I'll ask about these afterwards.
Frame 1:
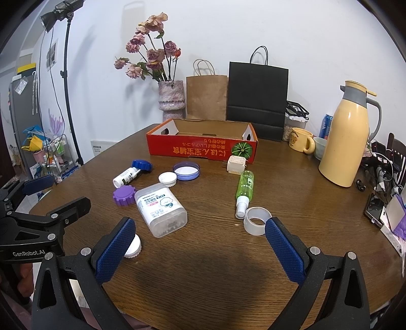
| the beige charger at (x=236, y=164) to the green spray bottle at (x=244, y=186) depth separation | 79mm |
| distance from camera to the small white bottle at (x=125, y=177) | 334mm |
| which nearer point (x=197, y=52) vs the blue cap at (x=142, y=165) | The blue cap at (x=142, y=165) |
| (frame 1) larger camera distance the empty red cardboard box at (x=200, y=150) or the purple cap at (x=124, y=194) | The empty red cardboard box |
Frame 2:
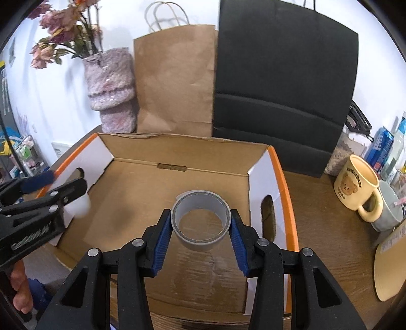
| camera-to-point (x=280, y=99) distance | 211mm |
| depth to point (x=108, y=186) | 246mm |
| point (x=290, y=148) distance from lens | 257mm |
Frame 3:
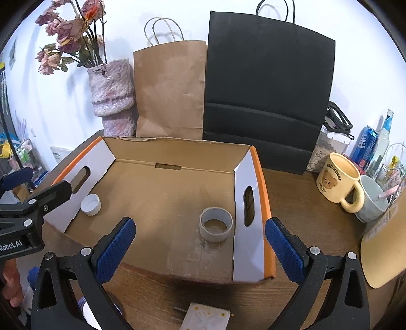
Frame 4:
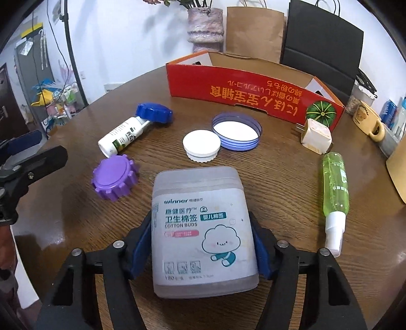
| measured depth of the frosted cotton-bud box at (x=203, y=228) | 83mm |
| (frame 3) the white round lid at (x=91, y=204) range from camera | 217mm |
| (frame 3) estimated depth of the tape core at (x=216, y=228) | 219mm |
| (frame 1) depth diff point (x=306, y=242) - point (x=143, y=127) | -719mm |
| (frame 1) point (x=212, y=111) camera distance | 683mm |
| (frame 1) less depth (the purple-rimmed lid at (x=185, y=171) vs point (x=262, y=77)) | The purple-rimmed lid at (x=185, y=171) |
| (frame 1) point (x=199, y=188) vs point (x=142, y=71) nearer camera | Point (x=199, y=188) |
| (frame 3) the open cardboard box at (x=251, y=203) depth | 201mm |
